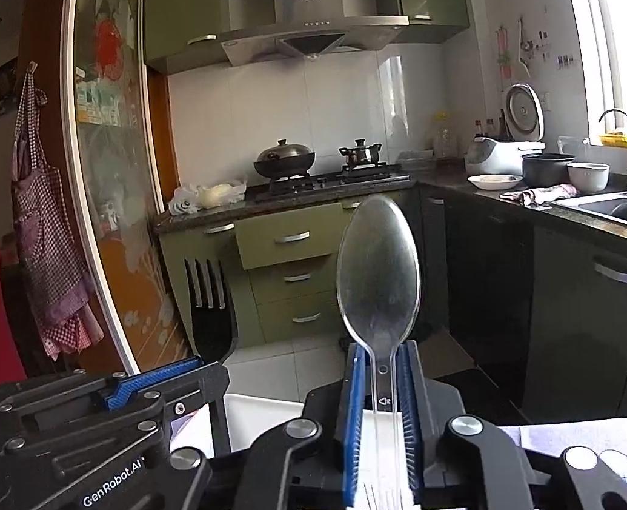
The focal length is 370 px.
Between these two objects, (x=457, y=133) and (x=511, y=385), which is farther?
(x=457, y=133)

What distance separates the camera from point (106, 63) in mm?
1276

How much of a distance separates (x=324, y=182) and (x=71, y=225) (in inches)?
48.68

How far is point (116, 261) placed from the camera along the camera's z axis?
131.3 centimetres

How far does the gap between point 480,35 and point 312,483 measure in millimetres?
2188

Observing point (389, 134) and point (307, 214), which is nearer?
point (307, 214)

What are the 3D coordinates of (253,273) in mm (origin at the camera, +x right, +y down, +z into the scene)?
(-288, 88, 1771)

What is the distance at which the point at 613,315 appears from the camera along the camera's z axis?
0.593 meters

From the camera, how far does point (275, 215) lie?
162.1 cm

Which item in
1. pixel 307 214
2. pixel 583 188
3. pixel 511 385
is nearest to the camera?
pixel 583 188

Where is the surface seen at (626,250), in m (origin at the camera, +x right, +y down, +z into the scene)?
(0.598, -0.015, 0.534)

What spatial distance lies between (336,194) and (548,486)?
1675 millimetres

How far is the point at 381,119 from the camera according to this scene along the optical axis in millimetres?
2174

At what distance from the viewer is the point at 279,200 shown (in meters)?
1.694

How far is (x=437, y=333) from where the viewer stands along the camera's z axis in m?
1.825

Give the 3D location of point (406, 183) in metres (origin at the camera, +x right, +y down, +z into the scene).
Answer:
(0.433, -0.342, 1.711)

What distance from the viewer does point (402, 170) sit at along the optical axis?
2107 mm

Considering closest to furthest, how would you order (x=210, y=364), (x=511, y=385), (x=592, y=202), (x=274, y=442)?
(x=274, y=442)
(x=210, y=364)
(x=592, y=202)
(x=511, y=385)

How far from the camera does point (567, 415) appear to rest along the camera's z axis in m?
0.787

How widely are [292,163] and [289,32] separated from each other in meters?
0.672

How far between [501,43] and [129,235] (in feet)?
6.622

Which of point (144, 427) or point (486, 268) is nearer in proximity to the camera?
point (144, 427)

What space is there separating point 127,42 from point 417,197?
1664 millimetres
